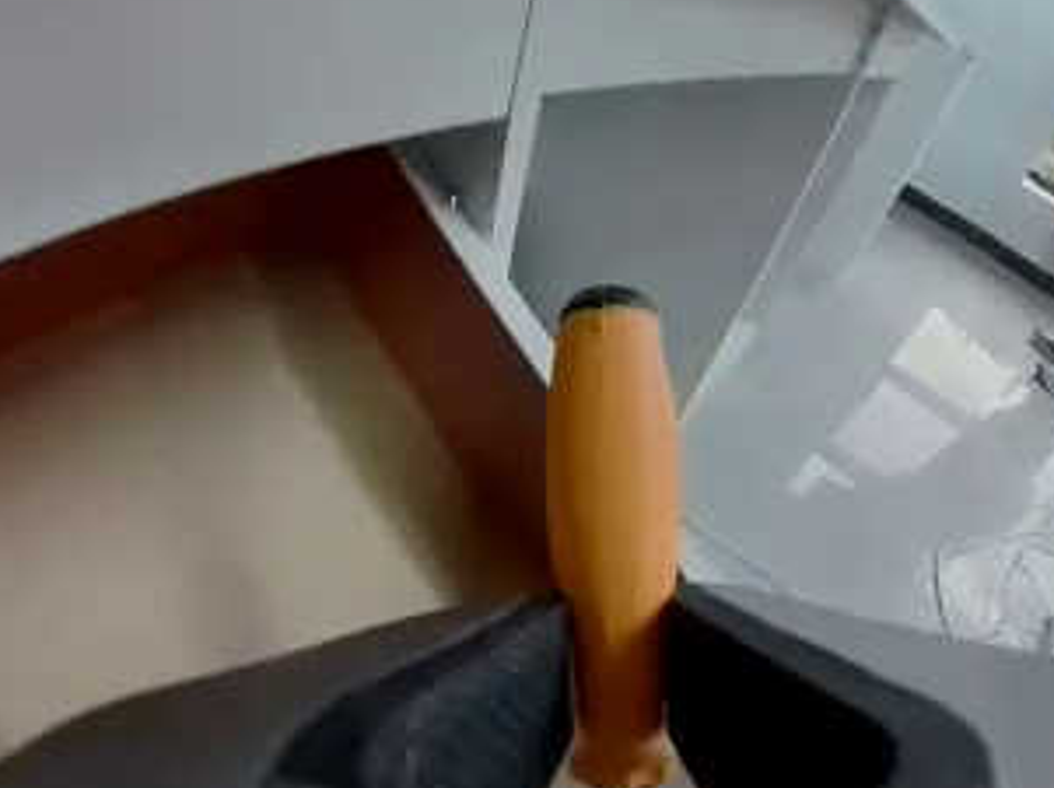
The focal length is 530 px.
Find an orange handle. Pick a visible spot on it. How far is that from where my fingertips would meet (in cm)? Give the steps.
Where the fingertips would meet: at (641, 571), depth ≈ 11.0 cm
Orange handle: at (614, 425), depth ≈ 10.1 cm
Ahead = object depth − fingertip depth = 10.1 − 11.0 = -0.9 cm
Right of the fingertips ≈ -0.6 cm
Down from the fingertips ≈ -3.5 cm
Total distance = √(ahead² + right² + down²) = √((-0.9)² + (-0.6)² + (-3.5)²) = 3.7 cm
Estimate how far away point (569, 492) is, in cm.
9.9
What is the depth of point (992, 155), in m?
2.160
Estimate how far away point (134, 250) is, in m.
0.182
